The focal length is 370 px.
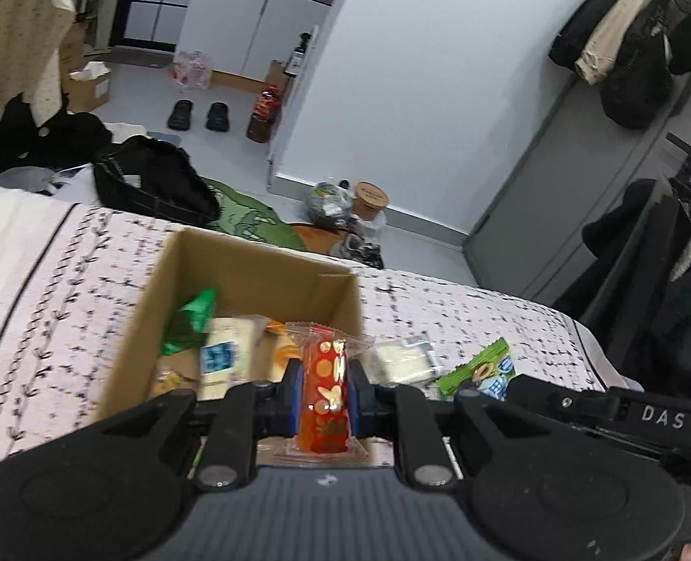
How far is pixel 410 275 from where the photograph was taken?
19.53 inches

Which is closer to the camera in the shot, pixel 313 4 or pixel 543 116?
pixel 543 116

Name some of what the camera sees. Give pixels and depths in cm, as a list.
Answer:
- green snack packet (484, 370): 19.9 cm
- blue label (227, 351): 27.7 cm
- red snack packet (324, 385): 12.7 cm
- bed cover (59, 287): 27.2 cm
- open cardboard box (250, 267): 29.5 cm
- cream-coloured packet (404, 358): 35.8 cm

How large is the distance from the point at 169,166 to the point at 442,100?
3.121 feet

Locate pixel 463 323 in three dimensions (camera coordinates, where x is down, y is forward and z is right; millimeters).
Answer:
(57, 467, 157)

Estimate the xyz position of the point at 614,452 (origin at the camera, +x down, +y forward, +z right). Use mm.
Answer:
(36, 56, 58)

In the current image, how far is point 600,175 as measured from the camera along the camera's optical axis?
0.994 meters

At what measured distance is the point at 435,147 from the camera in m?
1.327

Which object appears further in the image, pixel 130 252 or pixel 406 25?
pixel 406 25

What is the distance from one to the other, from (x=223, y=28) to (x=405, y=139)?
150.5 cm

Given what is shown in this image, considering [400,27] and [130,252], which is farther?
[400,27]

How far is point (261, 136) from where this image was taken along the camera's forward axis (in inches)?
62.36

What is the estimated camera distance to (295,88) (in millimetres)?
1297

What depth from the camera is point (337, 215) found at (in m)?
1.258

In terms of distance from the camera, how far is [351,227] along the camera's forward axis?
4.329 feet

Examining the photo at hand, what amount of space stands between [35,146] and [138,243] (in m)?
1.003

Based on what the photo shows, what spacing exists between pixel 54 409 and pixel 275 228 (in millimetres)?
1046

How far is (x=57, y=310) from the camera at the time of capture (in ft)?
0.842
